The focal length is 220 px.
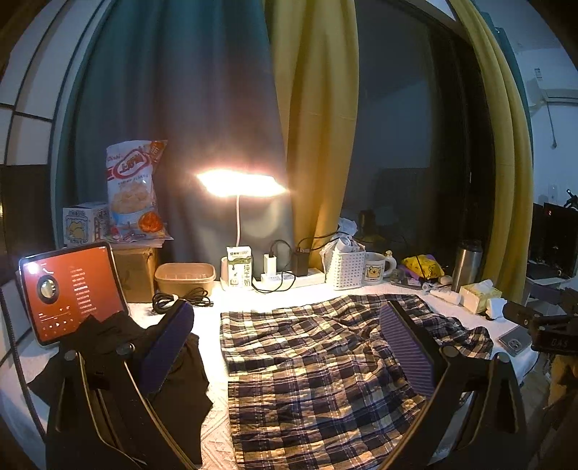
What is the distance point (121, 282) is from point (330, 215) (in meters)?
0.594

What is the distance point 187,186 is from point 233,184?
0.486 feet

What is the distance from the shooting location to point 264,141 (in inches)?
19.52

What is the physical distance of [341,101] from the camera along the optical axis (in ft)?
1.652

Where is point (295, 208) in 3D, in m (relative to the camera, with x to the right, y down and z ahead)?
(0.026, -0.089, 0.635)

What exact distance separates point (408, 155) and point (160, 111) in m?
1.027

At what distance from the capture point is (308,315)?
1.551ft

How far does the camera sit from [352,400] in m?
0.221

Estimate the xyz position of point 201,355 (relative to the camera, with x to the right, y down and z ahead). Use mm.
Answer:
(-149, 206, 331)

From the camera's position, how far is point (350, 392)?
0.231 meters

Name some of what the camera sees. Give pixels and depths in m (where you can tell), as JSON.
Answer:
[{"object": "lamp", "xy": [240, 184], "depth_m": 0.496}, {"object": "lit tablet", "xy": [72, 293]}, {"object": "black garment", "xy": [108, 344]}]

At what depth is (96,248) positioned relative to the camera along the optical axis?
1.131 feet

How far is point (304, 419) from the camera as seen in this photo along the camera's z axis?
211 mm

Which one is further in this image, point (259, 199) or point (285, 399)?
point (259, 199)

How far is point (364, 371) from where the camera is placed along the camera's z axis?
259mm

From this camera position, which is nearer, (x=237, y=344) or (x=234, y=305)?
(x=237, y=344)

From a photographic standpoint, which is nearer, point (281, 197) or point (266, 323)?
point (266, 323)

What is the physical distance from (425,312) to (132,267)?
0.689m
